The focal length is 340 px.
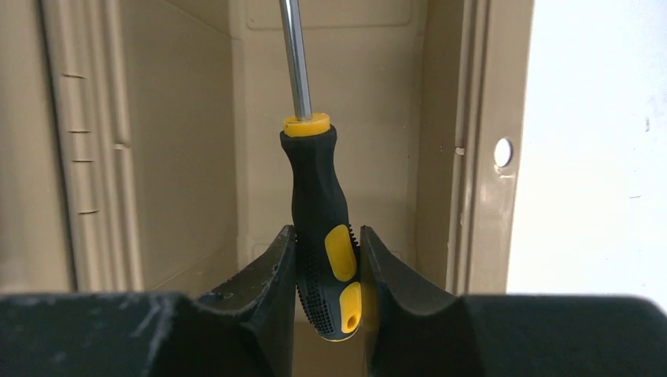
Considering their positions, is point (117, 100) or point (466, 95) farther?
point (117, 100)

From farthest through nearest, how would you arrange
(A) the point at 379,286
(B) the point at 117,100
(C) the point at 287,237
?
(B) the point at 117,100, (C) the point at 287,237, (A) the point at 379,286

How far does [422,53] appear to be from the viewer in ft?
1.061

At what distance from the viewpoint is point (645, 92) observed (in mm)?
310

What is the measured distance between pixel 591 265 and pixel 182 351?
409 millimetres

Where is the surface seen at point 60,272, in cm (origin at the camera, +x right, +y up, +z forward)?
(-16.4, -5.0, 19.9)

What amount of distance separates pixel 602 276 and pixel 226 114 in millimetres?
408

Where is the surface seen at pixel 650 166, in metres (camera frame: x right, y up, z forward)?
(0.294, 0.021, 0.319)

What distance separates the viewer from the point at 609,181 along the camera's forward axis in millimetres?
326

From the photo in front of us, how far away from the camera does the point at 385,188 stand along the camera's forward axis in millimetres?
349

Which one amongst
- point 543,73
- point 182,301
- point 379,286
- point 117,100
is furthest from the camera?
point 543,73

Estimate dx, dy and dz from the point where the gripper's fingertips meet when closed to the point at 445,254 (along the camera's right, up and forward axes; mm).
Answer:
(66, -22, 55)

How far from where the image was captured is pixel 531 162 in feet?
1.086

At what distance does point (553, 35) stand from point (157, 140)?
348 millimetres

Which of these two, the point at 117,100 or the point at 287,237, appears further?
the point at 117,100

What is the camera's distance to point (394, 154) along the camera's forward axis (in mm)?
342

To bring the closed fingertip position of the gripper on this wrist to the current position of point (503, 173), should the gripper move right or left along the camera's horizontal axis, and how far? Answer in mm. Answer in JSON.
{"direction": "right", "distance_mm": 86}

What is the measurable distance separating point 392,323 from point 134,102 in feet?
0.705

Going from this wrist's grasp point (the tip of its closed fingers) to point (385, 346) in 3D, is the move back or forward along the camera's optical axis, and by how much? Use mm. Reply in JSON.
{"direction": "back", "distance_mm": 75}

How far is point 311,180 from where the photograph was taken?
0.128 metres

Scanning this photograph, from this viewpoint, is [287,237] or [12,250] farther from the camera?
[12,250]

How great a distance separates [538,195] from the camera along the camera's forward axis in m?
0.335

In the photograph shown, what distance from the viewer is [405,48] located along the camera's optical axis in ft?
1.065

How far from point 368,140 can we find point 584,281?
26.1cm

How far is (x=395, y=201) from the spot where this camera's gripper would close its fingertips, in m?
0.210

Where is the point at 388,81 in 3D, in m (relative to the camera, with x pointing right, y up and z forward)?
(0.049, 0.104, 0.331)

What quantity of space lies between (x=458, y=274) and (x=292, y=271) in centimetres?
11.1
